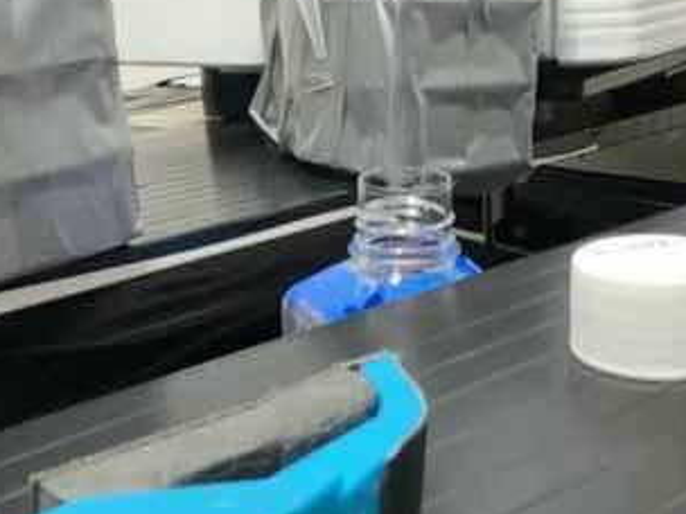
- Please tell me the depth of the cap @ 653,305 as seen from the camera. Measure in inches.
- 9.3 inches.
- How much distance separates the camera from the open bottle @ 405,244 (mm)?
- 348 millimetres.
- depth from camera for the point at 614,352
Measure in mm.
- 246 millimetres.
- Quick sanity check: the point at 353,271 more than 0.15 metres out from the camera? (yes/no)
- Yes.
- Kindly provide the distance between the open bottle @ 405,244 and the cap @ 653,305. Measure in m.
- 0.124 metres.
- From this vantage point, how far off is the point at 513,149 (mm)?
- 473 millimetres.
